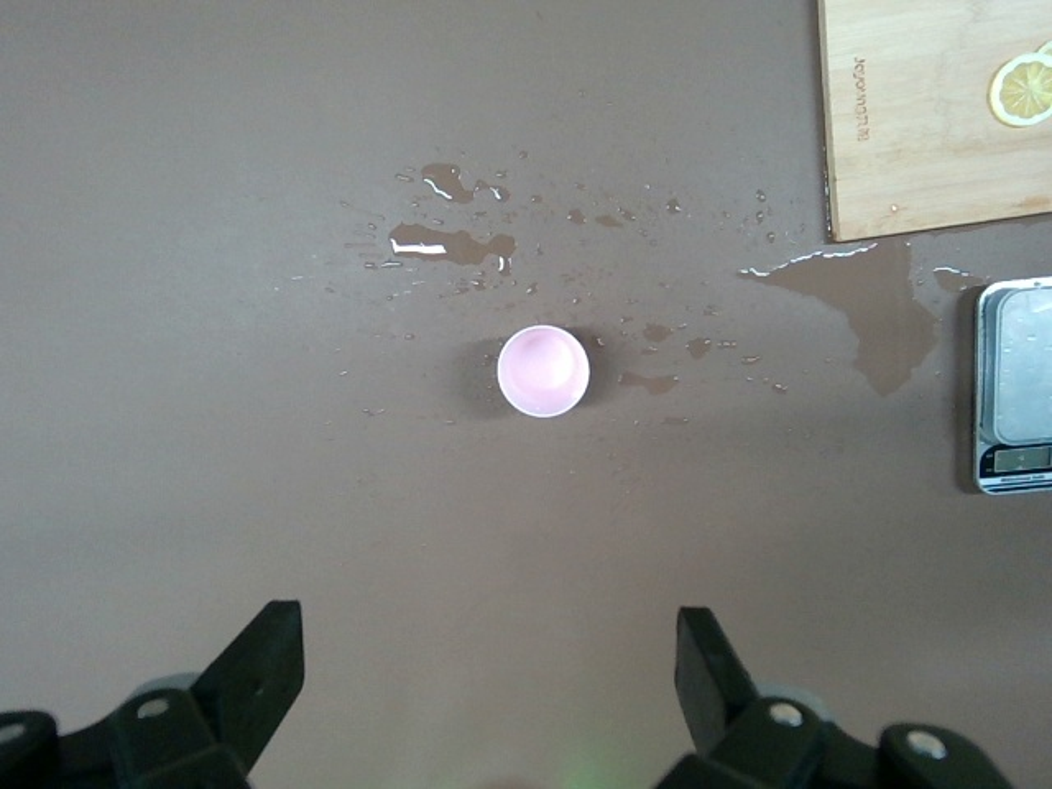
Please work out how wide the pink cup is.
The pink cup: about 8.0 centimetres.
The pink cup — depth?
About 58.3 centimetres.
